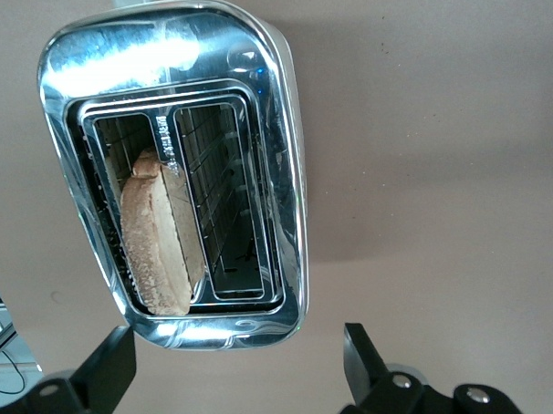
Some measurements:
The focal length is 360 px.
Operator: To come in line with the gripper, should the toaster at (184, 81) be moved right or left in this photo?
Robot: Right.
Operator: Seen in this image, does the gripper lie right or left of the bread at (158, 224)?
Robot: Right.
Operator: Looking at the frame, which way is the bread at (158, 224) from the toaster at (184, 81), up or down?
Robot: Down.
